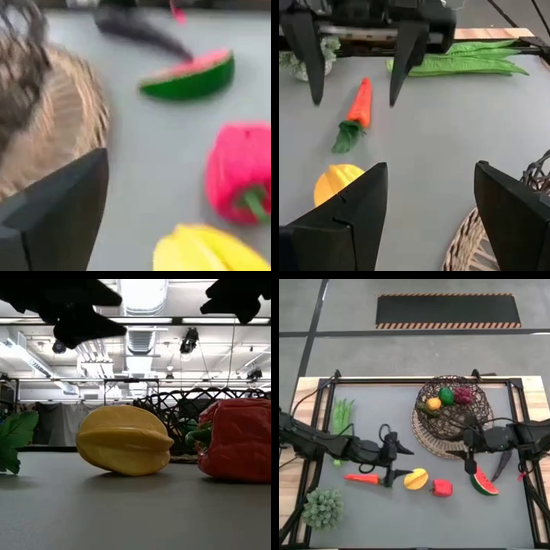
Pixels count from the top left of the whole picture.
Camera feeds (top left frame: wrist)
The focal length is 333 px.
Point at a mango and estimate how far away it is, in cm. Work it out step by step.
Pixel: (214, 258)
Opposite edges: (153, 255), (259, 255)
Apparent size = 259 - 153 = 106 px
True size ≈ 7.2 cm
Depth = focal length * true size / apparent size = 333 * 7.2 / 106 = 22.6 cm
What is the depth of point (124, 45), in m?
0.47
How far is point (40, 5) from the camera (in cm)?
53.9
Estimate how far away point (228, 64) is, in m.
0.41
